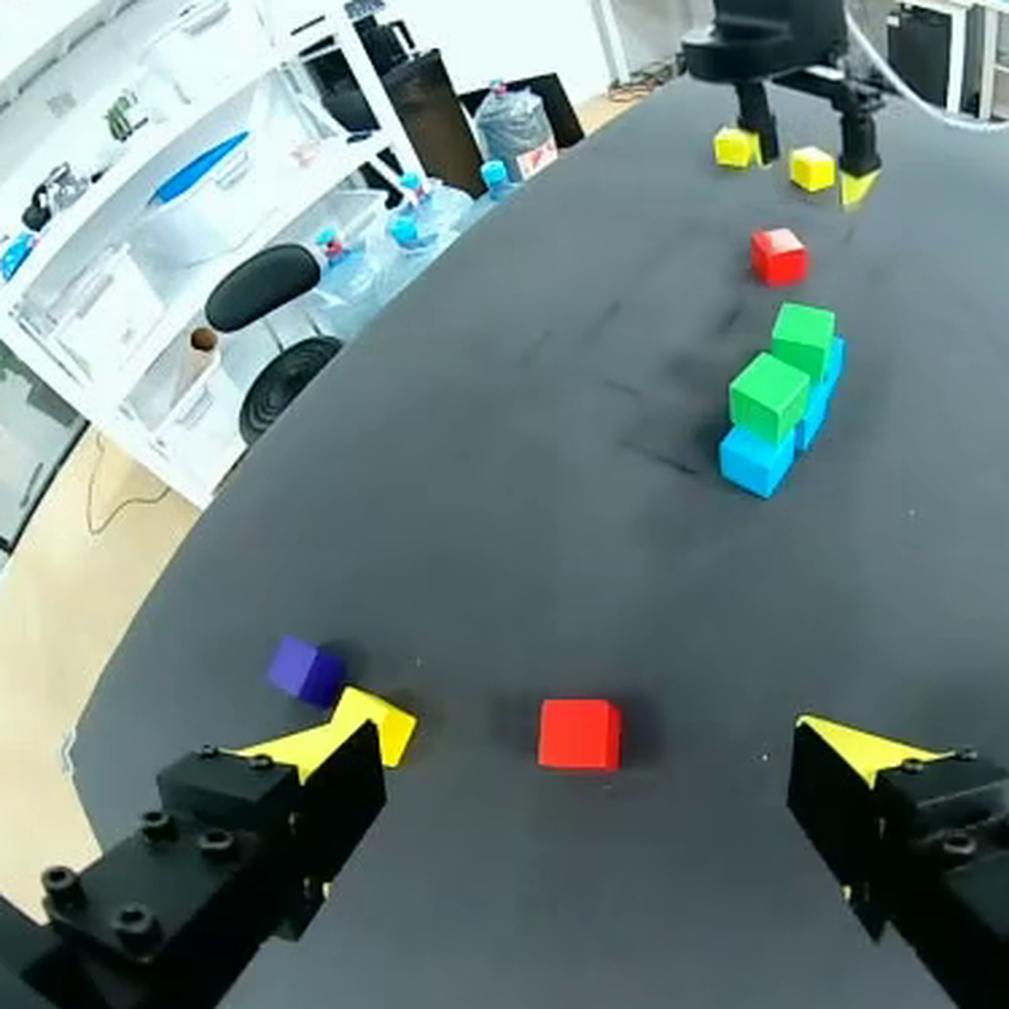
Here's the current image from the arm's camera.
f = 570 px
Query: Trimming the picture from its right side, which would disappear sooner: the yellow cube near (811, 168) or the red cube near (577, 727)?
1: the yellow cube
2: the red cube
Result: 1
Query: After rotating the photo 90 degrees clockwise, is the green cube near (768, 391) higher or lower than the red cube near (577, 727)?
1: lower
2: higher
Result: 1
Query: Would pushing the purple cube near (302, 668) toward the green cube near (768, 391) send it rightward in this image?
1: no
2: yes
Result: 2
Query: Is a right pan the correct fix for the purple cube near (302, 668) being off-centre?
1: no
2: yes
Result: 1
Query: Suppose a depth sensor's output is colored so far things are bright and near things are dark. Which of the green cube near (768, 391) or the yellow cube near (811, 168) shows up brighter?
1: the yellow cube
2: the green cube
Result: 1
